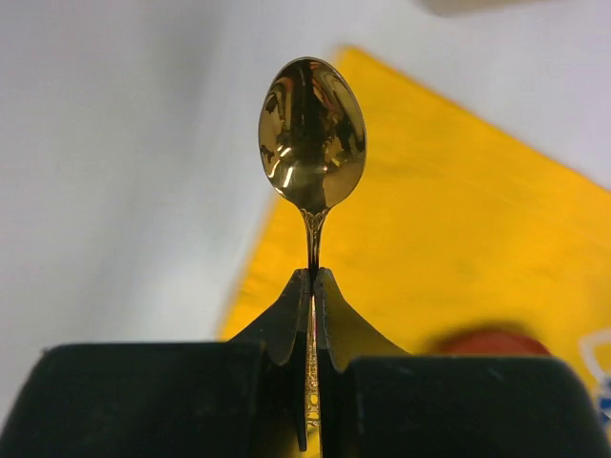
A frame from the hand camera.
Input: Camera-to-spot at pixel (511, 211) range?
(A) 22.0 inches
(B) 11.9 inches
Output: (B) 11.9 inches
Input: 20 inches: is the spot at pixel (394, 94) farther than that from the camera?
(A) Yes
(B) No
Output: (B) No
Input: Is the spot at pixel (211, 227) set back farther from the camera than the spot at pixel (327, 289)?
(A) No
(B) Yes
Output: (B) Yes
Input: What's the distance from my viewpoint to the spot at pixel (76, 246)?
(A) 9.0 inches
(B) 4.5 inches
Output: (A) 9.0 inches
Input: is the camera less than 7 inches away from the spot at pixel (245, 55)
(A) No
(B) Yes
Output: (A) No
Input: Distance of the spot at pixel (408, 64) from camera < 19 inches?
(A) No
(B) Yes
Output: (B) Yes
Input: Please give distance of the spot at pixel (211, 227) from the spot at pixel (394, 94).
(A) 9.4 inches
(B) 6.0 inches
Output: (B) 6.0 inches
